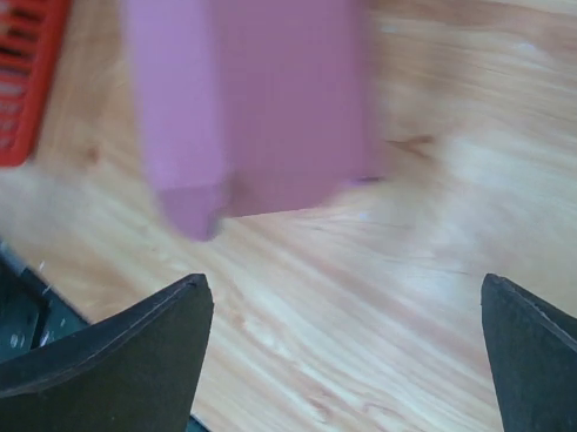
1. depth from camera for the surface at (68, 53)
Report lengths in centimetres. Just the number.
42.4
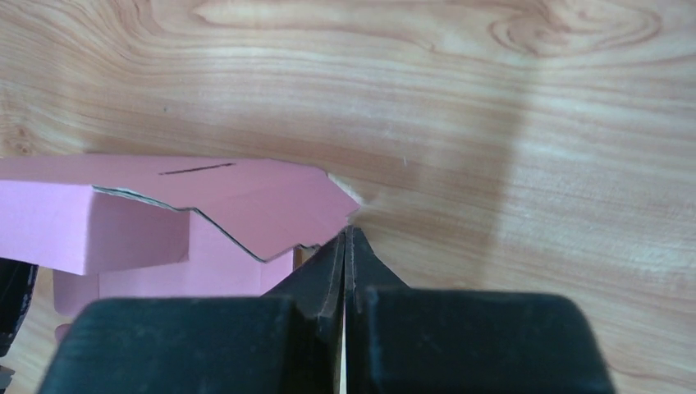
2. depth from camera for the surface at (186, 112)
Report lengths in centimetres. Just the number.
17.1
